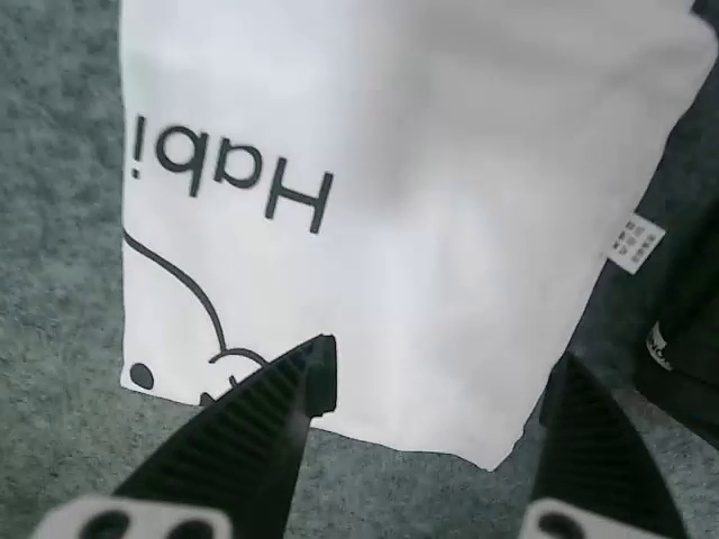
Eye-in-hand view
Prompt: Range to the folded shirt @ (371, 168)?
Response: It's about 16.3 centimeters away.

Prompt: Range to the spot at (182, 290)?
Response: It's about 18.7 centimeters away.

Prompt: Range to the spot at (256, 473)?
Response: It's about 8.8 centimeters away.

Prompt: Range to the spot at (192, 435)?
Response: It's about 9.2 centimeters away.

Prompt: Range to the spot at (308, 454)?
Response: It's about 22.6 centimeters away.

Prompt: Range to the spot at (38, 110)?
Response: It's about 15.8 centimeters away.

